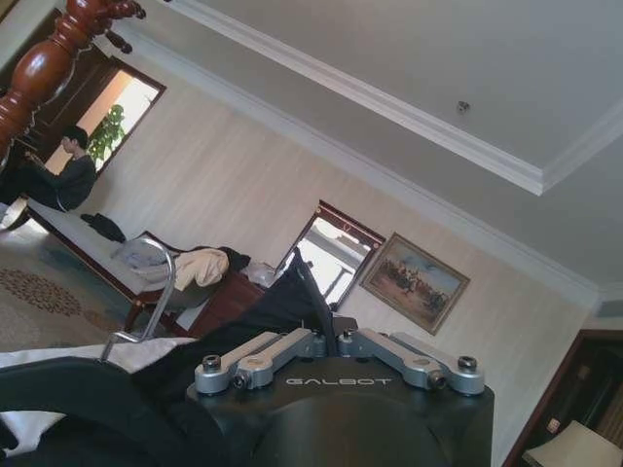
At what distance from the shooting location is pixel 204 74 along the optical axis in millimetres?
4467

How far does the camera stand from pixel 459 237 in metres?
3.593

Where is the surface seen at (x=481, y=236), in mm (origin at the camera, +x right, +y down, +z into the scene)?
(1641, 6, 3562)

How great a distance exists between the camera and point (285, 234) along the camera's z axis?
3.868 metres

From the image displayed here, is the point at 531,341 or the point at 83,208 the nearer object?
the point at 531,341

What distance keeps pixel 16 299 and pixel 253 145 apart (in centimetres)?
257.0

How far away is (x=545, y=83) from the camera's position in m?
1.915

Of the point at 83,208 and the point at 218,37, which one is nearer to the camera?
the point at 218,37

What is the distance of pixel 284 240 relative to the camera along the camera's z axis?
151.81 inches

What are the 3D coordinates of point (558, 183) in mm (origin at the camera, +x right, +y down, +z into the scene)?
(1575, -332, 2360)

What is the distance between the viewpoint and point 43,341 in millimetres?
2203

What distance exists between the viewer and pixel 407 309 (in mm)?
3506

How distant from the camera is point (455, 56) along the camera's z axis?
212.4 centimetres

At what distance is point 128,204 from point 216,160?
3.649 ft

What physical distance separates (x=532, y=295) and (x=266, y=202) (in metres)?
2.666

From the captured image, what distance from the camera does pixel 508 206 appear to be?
2.991 m

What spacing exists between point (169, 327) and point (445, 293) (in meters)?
2.692

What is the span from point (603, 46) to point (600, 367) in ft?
8.564

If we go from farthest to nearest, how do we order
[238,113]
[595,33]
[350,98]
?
[238,113], [350,98], [595,33]

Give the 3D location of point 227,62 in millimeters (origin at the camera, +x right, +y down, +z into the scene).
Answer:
(-793, -1739, 3792)

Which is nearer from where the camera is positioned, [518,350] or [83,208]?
[518,350]

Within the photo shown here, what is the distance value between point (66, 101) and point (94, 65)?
1.840 ft

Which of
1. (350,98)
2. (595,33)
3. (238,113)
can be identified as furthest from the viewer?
(238,113)
